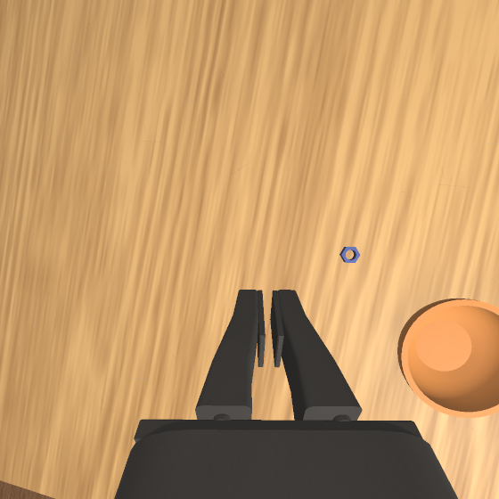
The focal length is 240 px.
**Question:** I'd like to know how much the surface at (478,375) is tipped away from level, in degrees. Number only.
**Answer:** 36

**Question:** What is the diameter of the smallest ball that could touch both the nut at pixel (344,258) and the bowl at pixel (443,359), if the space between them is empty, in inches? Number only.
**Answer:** 2

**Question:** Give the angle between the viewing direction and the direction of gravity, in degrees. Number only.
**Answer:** 7

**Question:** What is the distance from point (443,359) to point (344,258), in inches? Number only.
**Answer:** 4

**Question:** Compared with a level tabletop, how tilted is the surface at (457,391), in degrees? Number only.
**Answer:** 45

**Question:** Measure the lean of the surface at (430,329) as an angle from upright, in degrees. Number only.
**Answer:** 89

